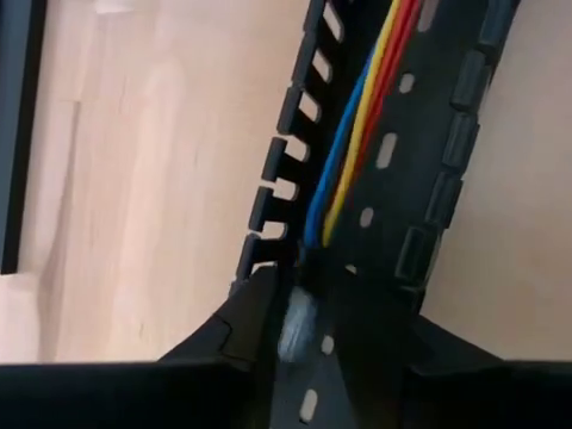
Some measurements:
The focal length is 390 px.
### I'd like to know the distance between the point at (66, 348) and the point at (165, 105). Use centimeters. A rough figure will do. Don't use digits.
fourteen centimetres

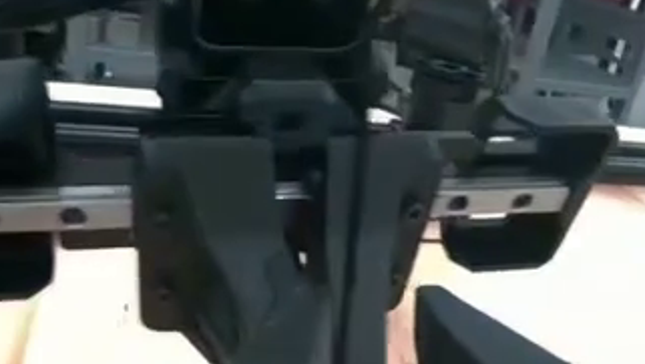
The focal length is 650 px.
### I'd like to know the distance between the point at (467, 51) and the point at (222, 111). Use centimeters. A rough figure will do. Don't use digits.
forty centimetres

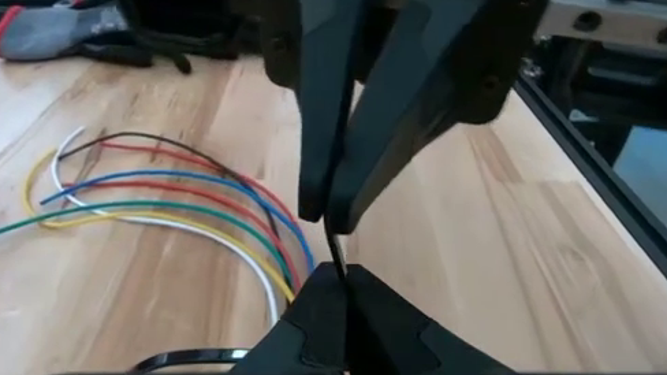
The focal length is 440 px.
### I'd like to know the distance between the point at (3, 13) and the point at (417, 93). Use centimeters. A rough figure will do. Don't use digits.
fifty-six centimetres

